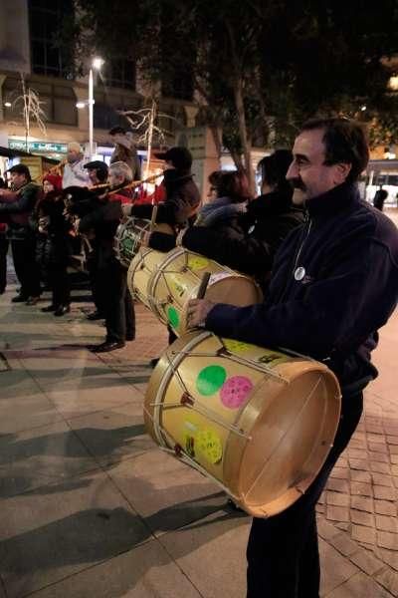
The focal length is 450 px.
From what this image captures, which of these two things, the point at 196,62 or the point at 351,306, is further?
the point at 196,62

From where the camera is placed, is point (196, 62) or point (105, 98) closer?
point (196, 62)

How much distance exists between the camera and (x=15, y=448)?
11.0ft

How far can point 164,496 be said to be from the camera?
2.90m

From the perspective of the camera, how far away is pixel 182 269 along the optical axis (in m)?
2.89

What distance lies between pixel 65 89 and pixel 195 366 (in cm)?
3493

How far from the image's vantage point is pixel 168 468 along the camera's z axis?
3189 mm

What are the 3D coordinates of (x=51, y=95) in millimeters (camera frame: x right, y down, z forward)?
(-10244, -14106, 31359)

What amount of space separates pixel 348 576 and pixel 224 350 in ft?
5.15

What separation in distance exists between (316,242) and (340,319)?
322mm

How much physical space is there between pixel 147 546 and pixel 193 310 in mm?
1497

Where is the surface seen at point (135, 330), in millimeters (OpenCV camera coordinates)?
(-855, 424, 6121)

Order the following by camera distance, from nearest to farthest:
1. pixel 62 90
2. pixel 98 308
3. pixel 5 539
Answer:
pixel 5 539, pixel 98 308, pixel 62 90

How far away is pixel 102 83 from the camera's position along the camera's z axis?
32.5 meters

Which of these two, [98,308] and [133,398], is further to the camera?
[98,308]

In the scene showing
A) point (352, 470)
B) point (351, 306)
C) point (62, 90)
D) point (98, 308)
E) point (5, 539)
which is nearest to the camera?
point (351, 306)

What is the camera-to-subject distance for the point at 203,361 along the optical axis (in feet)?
5.72

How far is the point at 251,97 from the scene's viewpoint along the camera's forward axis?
15.5 metres

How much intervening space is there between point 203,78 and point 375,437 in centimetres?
1382

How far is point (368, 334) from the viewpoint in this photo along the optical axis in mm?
1633

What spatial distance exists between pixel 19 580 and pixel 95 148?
29441 millimetres

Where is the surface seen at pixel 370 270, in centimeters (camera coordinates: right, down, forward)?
(56, -9, 148)

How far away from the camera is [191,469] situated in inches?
126
